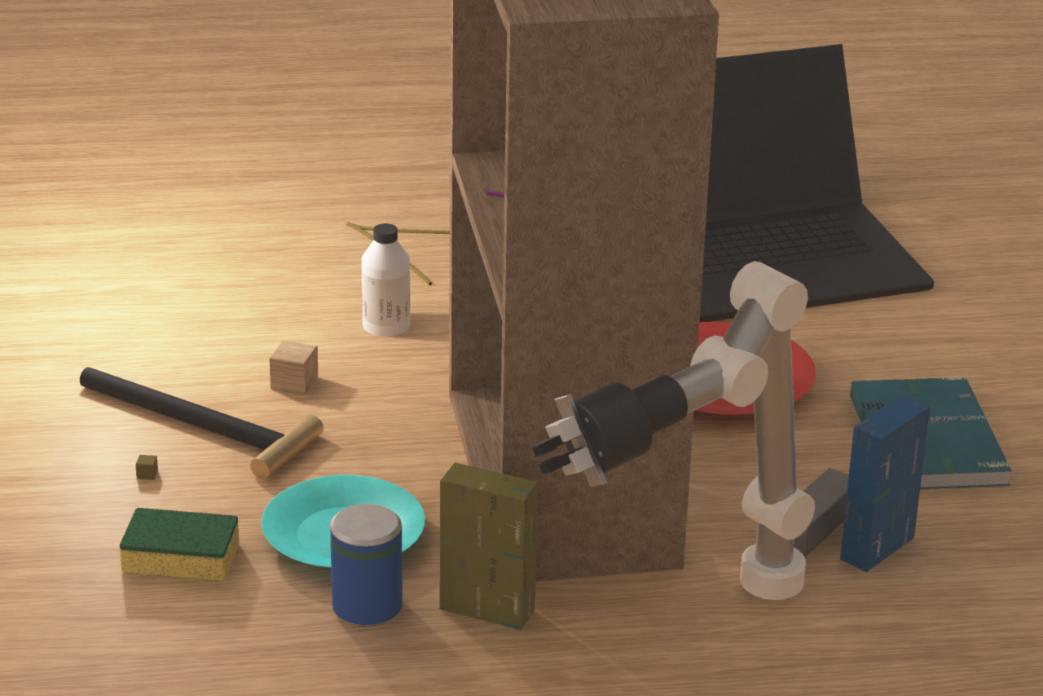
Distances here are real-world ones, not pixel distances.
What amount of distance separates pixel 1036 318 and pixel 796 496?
0.725 meters

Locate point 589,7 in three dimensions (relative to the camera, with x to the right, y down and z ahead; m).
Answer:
(0.065, -0.325, 2.355)

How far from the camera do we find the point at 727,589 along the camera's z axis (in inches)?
104.11

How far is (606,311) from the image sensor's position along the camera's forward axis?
249.3 cm

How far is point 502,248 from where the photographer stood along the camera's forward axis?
8.529ft

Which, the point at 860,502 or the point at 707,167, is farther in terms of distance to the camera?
the point at 860,502

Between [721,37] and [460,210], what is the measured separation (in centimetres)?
120.4

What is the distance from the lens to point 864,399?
294.5 cm

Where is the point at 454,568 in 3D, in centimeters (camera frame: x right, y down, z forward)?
(-7.0, 22.9, 256.9)

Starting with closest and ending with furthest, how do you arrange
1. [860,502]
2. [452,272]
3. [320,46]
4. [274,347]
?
[860,502], [452,272], [274,347], [320,46]

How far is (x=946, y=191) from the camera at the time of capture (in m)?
3.470

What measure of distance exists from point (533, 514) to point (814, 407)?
56.4cm

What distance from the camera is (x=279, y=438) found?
2.840 metres

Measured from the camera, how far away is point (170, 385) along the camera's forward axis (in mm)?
2981

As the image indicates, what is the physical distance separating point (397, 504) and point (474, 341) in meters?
0.265

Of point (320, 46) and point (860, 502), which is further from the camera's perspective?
point (320, 46)

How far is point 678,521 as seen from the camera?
8.667ft
